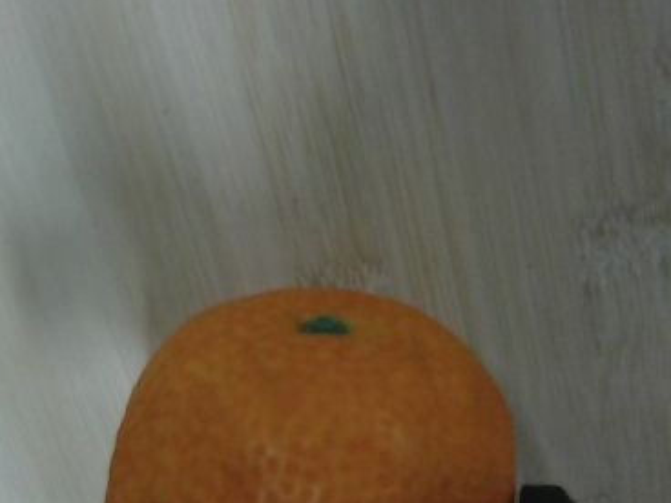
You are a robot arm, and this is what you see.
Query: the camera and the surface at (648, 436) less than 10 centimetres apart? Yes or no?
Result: No.
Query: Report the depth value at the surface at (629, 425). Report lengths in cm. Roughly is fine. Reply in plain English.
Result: In this image, the depth of the surface at (629, 425) is roughly 19 centimetres.
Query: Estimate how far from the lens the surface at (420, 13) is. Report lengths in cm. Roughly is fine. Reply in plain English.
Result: The surface at (420, 13) is at a depth of 15 centimetres.
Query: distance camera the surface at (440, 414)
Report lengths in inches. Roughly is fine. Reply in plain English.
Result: In camera coordinates, the surface at (440, 414) has a depth of 5 inches.
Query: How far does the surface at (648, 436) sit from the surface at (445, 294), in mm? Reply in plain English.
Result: Between the surface at (445, 294) and the surface at (648, 436), the distance is 57 millimetres.
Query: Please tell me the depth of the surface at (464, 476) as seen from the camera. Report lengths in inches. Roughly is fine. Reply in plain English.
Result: The surface at (464, 476) sits 5 inches from the camera.
